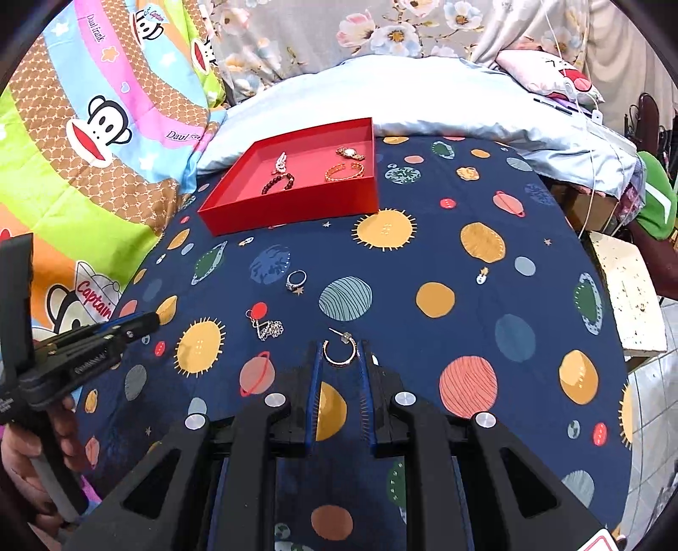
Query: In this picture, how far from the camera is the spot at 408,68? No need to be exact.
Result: around 30 inches
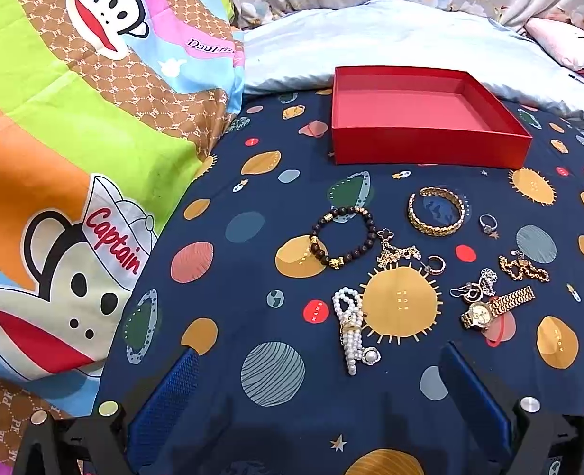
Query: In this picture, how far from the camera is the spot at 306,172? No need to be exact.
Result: around 13 inches
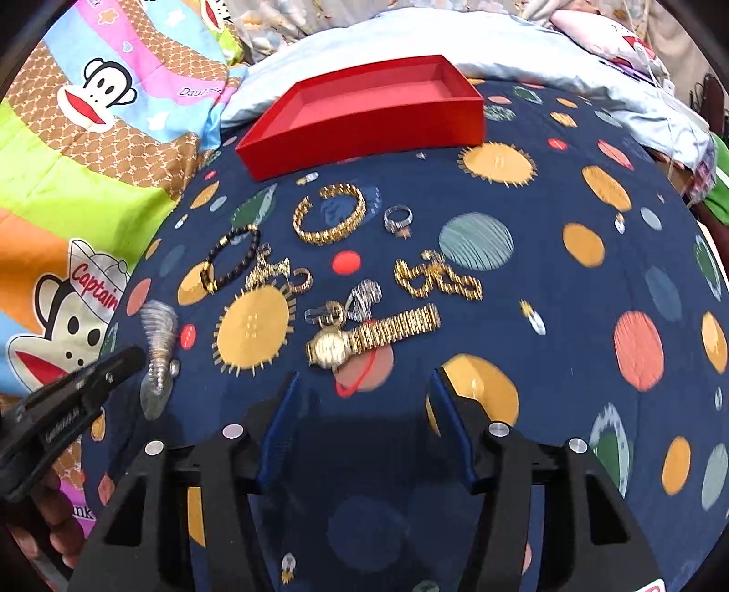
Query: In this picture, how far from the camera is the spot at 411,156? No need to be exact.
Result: around 9 inches
